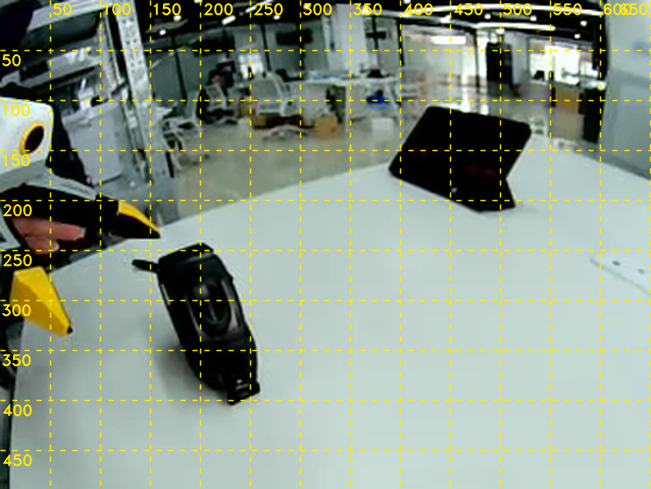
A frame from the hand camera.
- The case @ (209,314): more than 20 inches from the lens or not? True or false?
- False
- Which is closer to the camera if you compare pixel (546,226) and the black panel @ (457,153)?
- Pixel (546,226)
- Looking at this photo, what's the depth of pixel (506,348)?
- 11.1 inches
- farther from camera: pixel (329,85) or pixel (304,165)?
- Pixel (329,85)
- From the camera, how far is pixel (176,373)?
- 10.8 inches
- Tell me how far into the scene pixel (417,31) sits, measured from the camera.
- 205.0 inches
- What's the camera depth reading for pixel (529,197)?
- 22.7 inches
